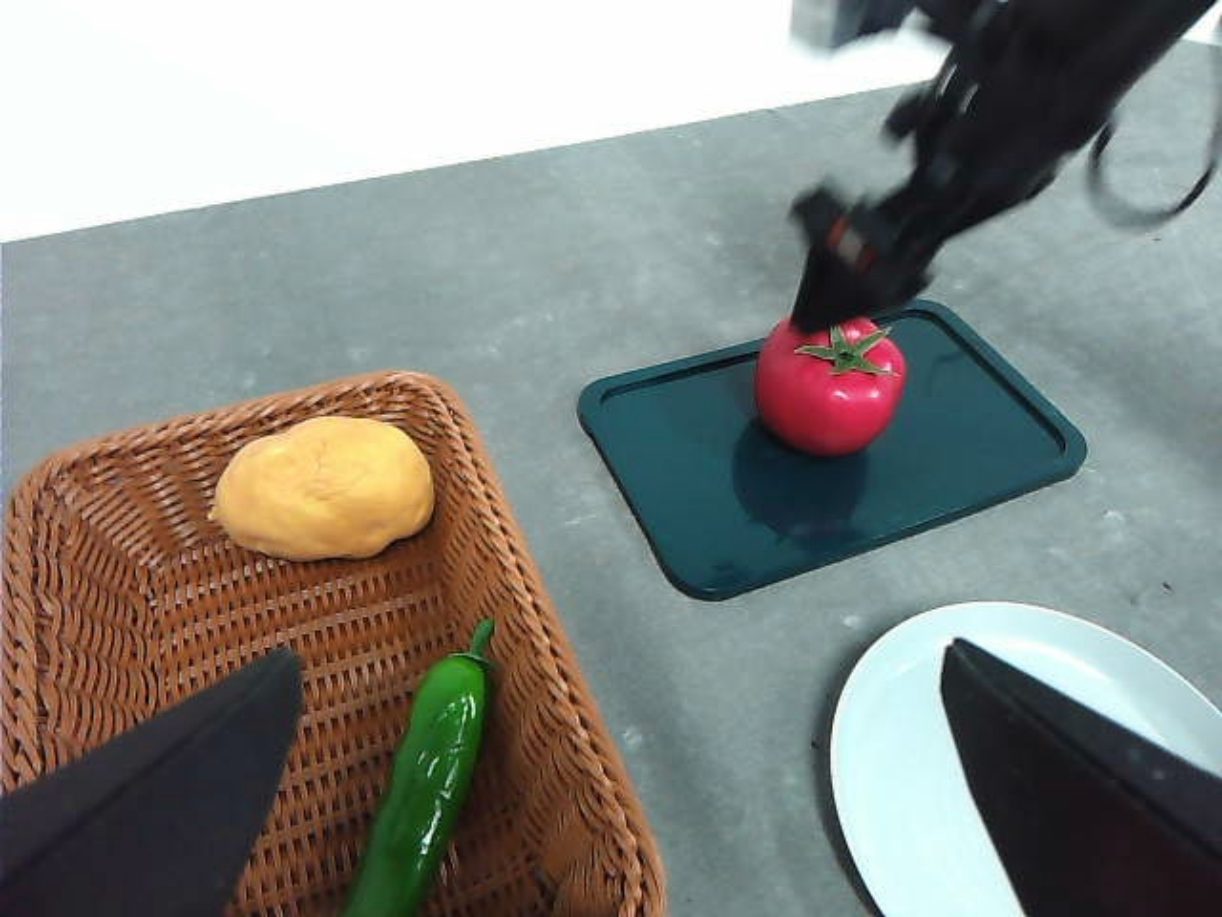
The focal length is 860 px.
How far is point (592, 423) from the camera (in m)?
0.511
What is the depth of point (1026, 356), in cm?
58.7
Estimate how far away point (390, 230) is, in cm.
65.0
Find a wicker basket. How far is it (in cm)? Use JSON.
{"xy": [134, 602], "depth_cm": 40.2}
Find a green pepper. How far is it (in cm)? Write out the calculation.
Location: (434, 759)
Edge pixels: (395, 760), (468, 785)
Span in the image = √((468 − 395)² + (785 − 760)²) = 77 px
Real span ≈ 2.9 cm
Distance = focal length × real span ÷ span in the image = 860 × 2.9 ÷ 77 = 32.4 cm
